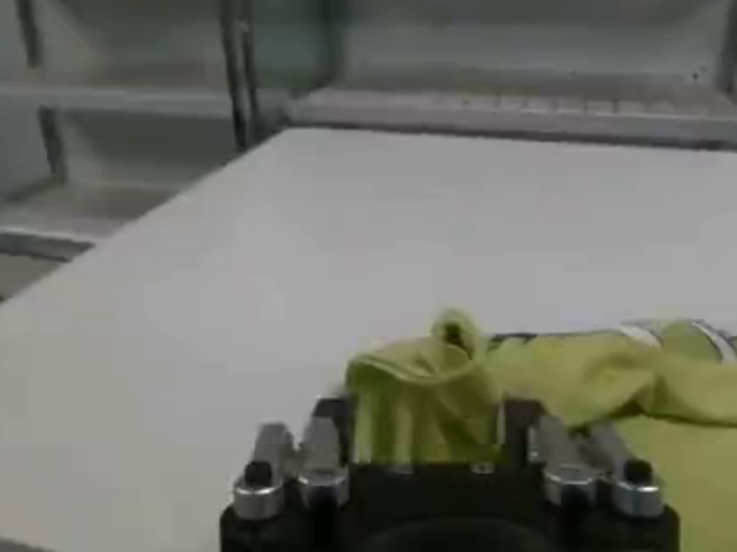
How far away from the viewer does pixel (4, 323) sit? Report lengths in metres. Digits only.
0.355

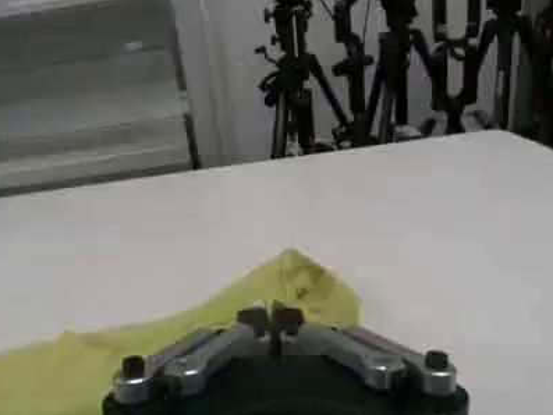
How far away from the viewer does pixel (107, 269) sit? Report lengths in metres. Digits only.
0.386

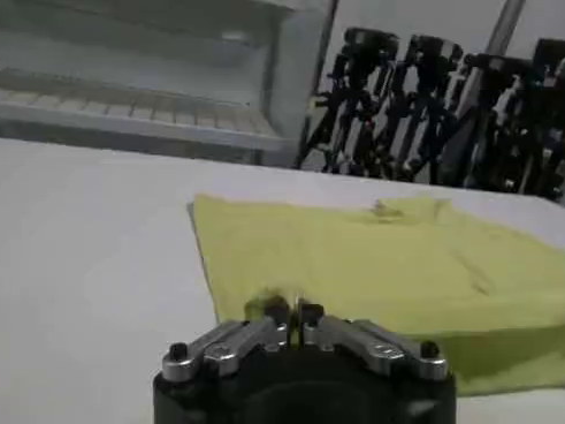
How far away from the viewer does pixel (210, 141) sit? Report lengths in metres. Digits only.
1.018

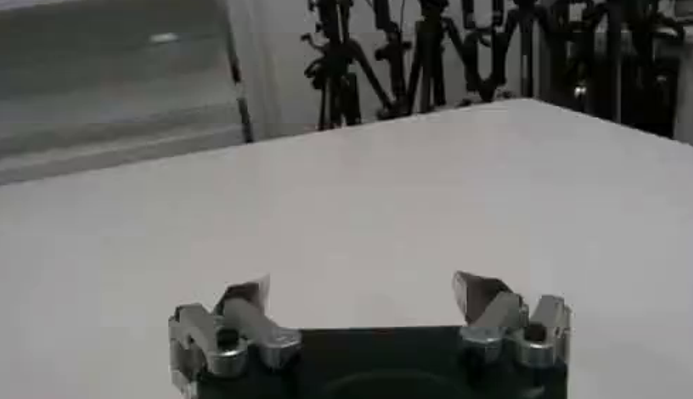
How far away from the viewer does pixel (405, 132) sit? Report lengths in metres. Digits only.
0.623

